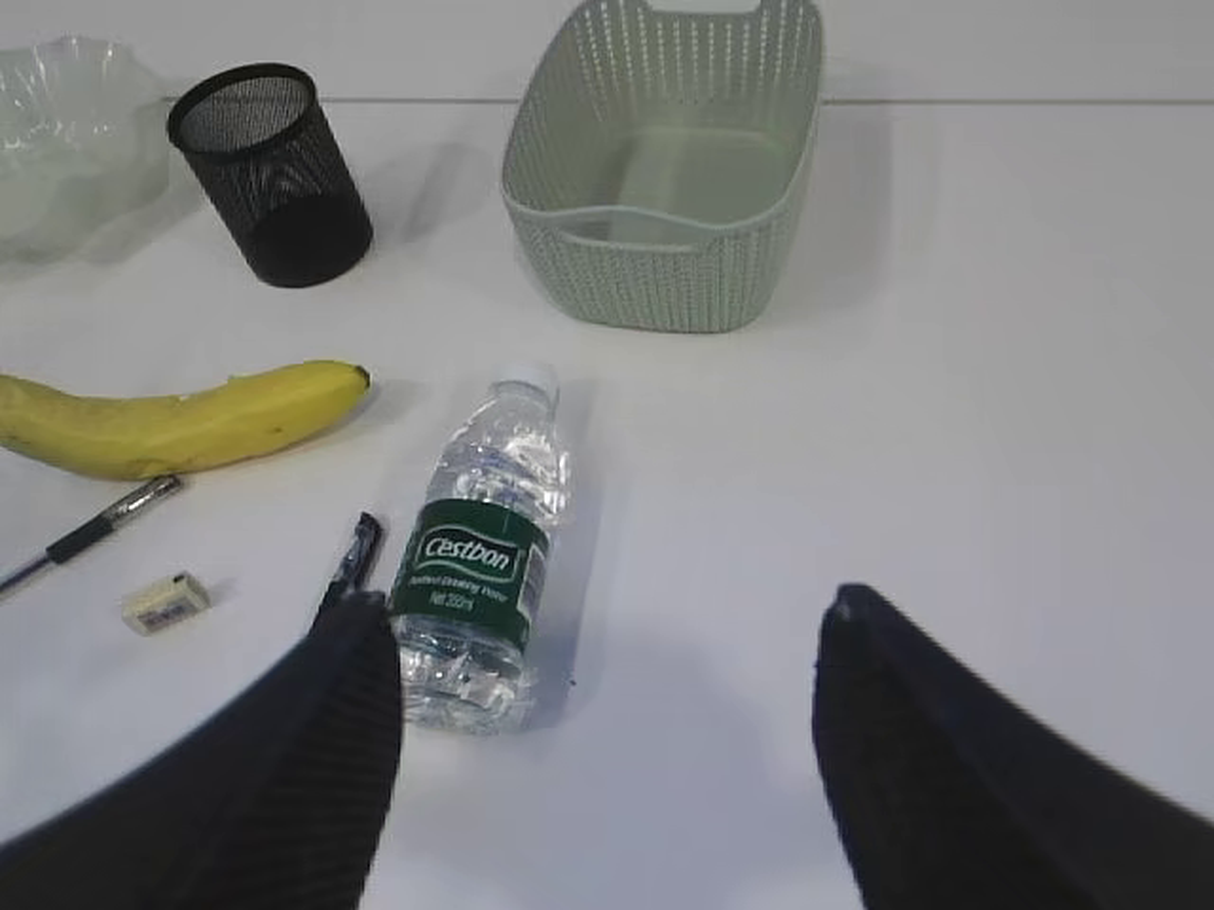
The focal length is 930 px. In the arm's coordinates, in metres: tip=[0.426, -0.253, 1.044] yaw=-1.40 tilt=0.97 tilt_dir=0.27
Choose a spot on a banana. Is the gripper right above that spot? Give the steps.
Banana: at (171, 435)
Going straight down, the gripper lands at: (690, 848)
Error right in the image ≈ -0.246 m
Error up in the image ≈ 0.195 m
Image right, in the arm's axes = (cos(yaw), sin(yaw)) = (cos(-1.40), sin(-1.40)) = (0.170, -0.985)
Image up, in the arm's axes = (-sin(yaw), cos(yaw)) = (0.985, 0.170)
Move = error right × image right + error up × image up = -0.246 × (0.170, -0.985) + 0.195 × (0.985, 0.170) = (0.150, 0.275) m
Goal = tip + move = (0.426, -0.253) + (0.150, 0.275) = (0.576, 0.022) m
Distance to move = √(0.150² + 0.275²) = 0.313 m
Lined up (within 0.02 m)? 0.313 ≥ 0.02, so no
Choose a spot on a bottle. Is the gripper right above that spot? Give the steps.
Bottle: at (475, 567)
Going straight down, the gripper lands at: (690, 848)
Error right in the image ≈ -0.077 m
Error up in the image ≈ 0.100 m
Image right, in the arm's axes = (cos(yaw), sin(yaw)) = (cos(-1.40), sin(-1.40)) = (0.170, -0.985)
Image up, in the arm's axes = (-sin(yaw), cos(yaw)) = (0.985, 0.170)
Move = error right × image right + error up × image up = -0.077 × (0.170, -0.985) + 0.100 × (0.985, 0.170) = (0.085, 0.093) m
Goal = tip + move = (0.426, -0.253) + (0.085, 0.093) = (0.511, -0.160) m
Distance to move = √(0.085² + 0.093²) = 0.126 m
Lined up (within 0.02 m)? 0.126 ≥ 0.02, so no
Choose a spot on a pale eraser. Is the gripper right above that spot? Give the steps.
Pale eraser: at (175, 598)
Going straight down, the gripper lands at: (690, 848)
Error right in the image ≈ -0.227 m
Error up in the image ≈ 0.110 m
Image right, in the arm's axes = (cos(yaw), sin(yaw)) = (cos(-1.40), sin(-1.40)) = (0.170, -0.985)
Image up, in the arm's axes = (-sin(yaw), cos(yaw)) = (0.985, 0.170)
Move = error right × image right + error up × image up = -0.227 × (0.170, -0.985) + 0.110 × (0.985, 0.170) = (0.070, 0.242) m
Goal = tip + move = (0.426, -0.253) + (0.070, 0.242) = (0.496, -0.011) m
Distance to move = √(0.070² + 0.242²) = 0.252 m
Lined up (within 0.02 m)? 0.252 ≥ 0.02, so no
